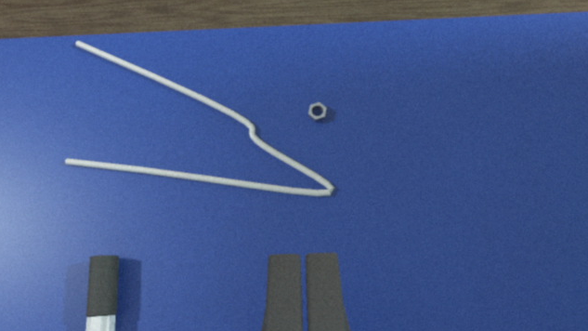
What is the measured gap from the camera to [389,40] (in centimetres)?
27.1

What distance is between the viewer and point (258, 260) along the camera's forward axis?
9.28 inches

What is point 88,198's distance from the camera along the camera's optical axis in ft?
0.825

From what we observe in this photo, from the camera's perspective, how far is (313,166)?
250 mm

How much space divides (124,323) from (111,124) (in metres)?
0.115

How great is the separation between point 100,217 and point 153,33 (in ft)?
0.396

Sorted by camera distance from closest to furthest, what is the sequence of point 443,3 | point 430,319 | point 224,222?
point 430,319
point 224,222
point 443,3

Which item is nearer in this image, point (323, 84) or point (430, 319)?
point (430, 319)

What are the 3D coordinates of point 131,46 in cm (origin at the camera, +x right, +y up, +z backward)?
(-10.4, 7.6, -28.0)

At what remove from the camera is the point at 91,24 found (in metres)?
0.838

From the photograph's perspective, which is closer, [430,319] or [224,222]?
[430,319]

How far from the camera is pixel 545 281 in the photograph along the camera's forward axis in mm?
225

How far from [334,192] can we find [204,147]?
8.0 cm

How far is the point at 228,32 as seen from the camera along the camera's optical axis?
0.279 m

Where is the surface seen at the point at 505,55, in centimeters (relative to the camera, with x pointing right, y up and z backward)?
(12.7, 6.6, -26.4)

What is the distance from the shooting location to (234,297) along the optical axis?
0.231 metres
